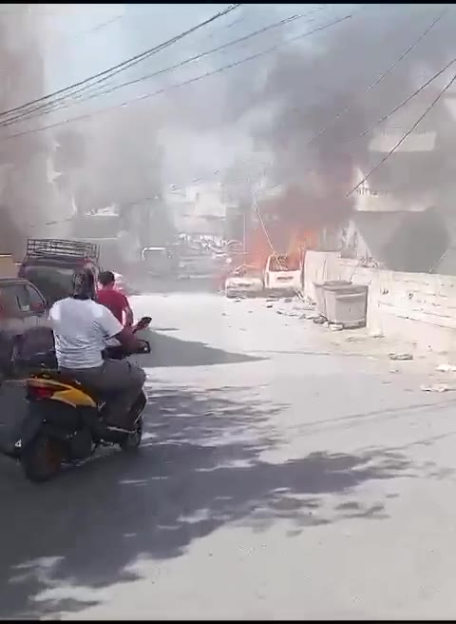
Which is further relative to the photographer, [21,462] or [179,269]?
[179,269]

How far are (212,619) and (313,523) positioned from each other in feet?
2.93

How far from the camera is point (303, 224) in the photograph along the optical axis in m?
6.46

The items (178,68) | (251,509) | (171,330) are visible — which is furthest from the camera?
(171,330)

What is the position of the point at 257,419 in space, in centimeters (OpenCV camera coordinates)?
(19, 70, 545)

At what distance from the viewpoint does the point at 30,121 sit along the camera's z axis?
17.4ft

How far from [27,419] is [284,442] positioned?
1568 millimetres

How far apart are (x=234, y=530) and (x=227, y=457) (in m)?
1.09

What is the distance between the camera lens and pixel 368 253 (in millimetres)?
7848

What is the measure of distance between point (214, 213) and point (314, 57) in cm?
139

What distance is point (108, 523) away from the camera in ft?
12.1

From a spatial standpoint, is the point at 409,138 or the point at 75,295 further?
the point at 409,138

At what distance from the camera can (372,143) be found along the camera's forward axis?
6648mm

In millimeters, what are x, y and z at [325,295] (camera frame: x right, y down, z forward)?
(885, -151, 7629)

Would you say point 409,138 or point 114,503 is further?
point 409,138

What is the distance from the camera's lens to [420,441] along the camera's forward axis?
5000mm

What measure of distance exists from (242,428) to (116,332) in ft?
4.31

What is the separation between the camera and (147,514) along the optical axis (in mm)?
3809

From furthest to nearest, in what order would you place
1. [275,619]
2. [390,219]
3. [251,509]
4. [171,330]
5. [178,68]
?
[390,219]
[171,330]
[178,68]
[251,509]
[275,619]

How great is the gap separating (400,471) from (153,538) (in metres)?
1.53

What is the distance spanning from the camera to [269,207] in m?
6.10

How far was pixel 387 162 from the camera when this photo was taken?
285 inches

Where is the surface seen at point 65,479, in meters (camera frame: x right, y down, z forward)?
(-0.83, 0.85, 4.27)
